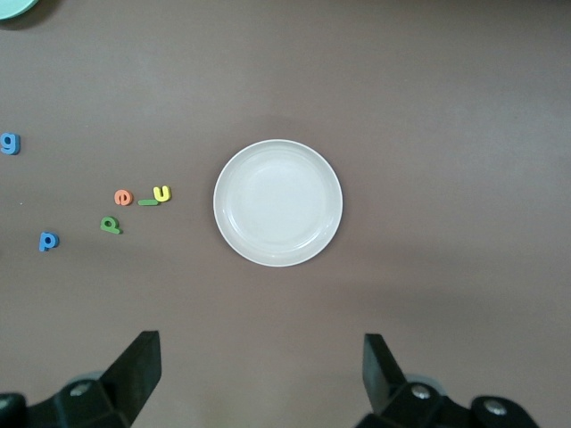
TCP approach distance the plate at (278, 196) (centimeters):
39.7
